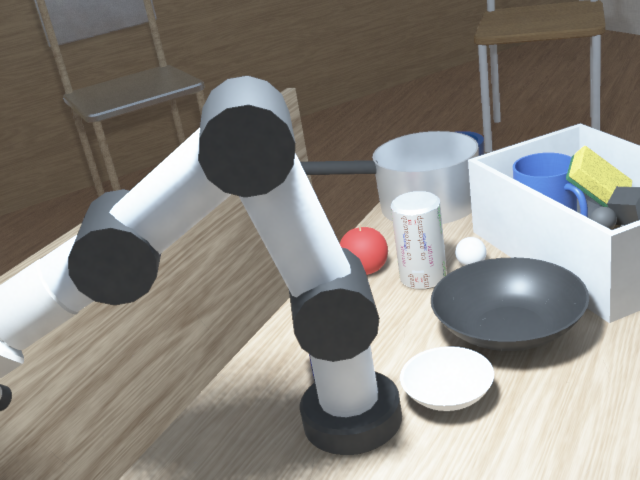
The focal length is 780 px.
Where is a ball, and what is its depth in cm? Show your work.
Location: (470, 251)
Edge pixels: (456, 254), (484, 246)
Size in pixels = √((484 - 456)² + (254 - 246)²) = 29 px
Physical size ≈ 4.0 cm
Depth = focal length · physical size / size in pixels = 780 · 4.0 / 29 = 107.6 cm
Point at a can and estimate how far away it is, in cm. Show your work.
Location: (419, 239)
Edge pixels: (413, 192), (425, 288)
Size in pixels = √((425 - 413)² + (288 - 192)²) = 97 px
Physical size ≈ 13.1 cm
Depth = focal length · physical size / size in pixels = 780 · 13.1 / 97 = 105.3 cm
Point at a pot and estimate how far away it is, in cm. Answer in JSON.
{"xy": [416, 158], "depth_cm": 135.2}
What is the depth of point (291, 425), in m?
0.86
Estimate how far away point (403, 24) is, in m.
3.81
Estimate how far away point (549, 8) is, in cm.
293.1
